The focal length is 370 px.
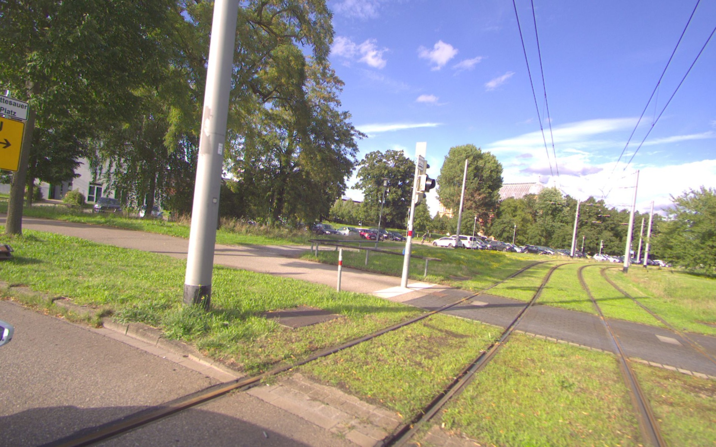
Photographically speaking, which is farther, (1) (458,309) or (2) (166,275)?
(1) (458,309)

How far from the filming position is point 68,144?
18643mm

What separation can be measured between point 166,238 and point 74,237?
9.71 ft

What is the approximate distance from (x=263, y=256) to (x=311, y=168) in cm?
1205

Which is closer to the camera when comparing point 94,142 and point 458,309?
point 458,309

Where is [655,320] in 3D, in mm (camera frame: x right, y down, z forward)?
(7905, 2234, 9842)

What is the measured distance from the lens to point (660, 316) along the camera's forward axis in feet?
35.5

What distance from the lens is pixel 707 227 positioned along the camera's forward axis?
110 feet

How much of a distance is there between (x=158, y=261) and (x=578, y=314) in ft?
34.1

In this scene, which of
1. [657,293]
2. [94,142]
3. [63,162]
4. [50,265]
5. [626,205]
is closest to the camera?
[50,265]

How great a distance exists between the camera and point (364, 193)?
69.1 metres

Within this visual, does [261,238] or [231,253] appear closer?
[231,253]

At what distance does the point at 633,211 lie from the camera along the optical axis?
32011mm

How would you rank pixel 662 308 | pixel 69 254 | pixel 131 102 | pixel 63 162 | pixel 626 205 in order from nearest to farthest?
pixel 69 254, pixel 131 102, pixel 662 308, pixel 63 162, pixel 626 205

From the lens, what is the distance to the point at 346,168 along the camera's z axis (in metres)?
28.0

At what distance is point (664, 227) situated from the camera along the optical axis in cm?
3970

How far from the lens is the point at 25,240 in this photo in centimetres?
899

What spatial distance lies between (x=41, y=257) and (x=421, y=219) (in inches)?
2381

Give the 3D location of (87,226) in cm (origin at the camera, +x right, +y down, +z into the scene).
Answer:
(-1126, -29, 1520)

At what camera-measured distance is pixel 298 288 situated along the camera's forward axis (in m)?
7.52

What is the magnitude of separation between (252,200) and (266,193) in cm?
134

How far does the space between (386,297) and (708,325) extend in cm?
908

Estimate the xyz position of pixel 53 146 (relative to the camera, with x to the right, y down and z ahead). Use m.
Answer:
(-15.87, -4.35, 19.06)
